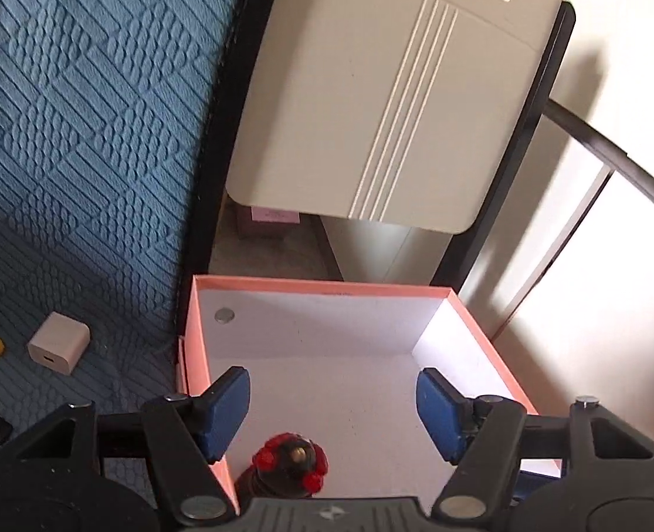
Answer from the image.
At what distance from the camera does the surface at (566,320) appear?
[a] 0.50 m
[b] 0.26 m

[a] 0.50 m

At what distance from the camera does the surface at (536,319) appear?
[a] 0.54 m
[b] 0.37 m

[a] 0.54 m

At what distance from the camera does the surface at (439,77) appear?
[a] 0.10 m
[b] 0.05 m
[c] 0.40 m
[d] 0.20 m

[c] 0.40 m

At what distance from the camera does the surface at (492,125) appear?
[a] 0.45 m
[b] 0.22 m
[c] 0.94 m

[a] 0.45 m

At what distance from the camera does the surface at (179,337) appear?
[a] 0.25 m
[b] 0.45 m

[b] 0.45 m

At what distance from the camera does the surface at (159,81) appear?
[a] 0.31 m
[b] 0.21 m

[a] 0.31 m

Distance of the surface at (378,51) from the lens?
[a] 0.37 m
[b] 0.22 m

[a] 0.37 m

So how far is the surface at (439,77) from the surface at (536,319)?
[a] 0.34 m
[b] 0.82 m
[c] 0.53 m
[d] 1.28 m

[a] 0.34 m

